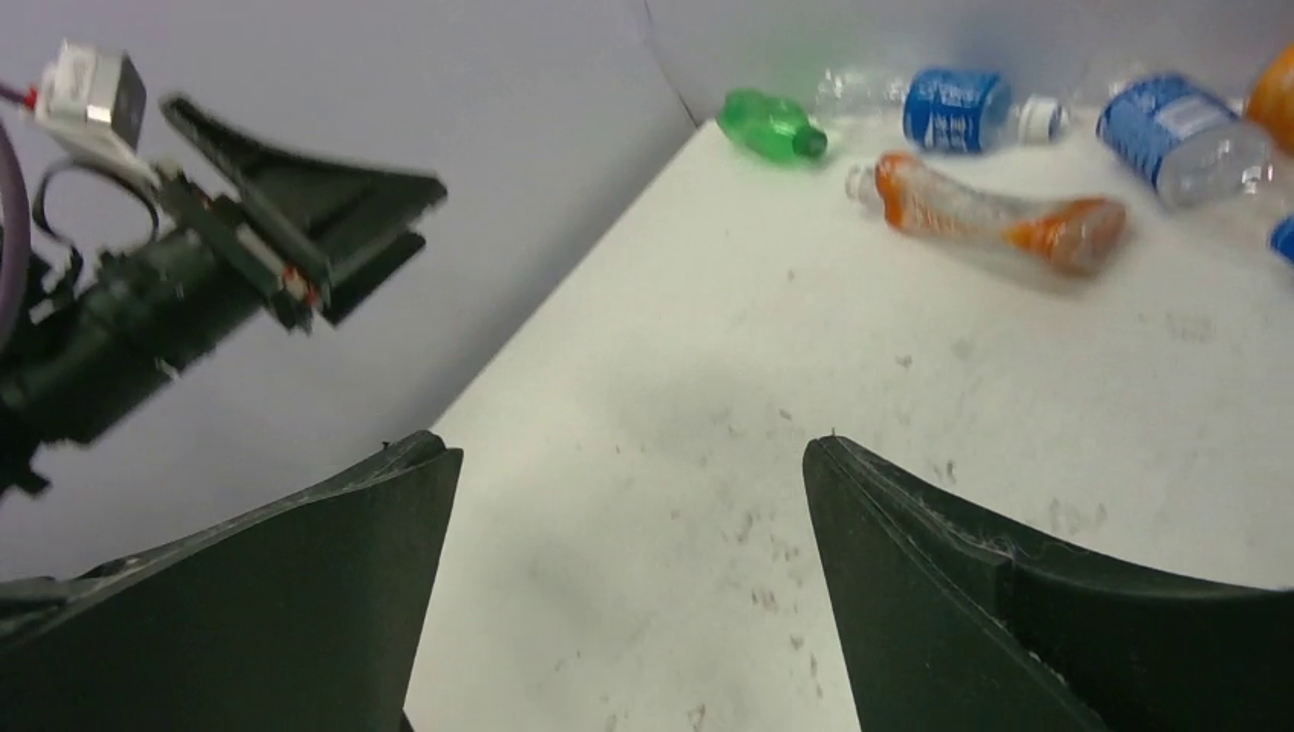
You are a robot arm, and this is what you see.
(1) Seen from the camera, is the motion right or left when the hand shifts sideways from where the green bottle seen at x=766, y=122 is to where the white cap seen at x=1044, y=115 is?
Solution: right
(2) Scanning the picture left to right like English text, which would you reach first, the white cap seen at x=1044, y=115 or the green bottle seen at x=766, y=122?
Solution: the green bottle
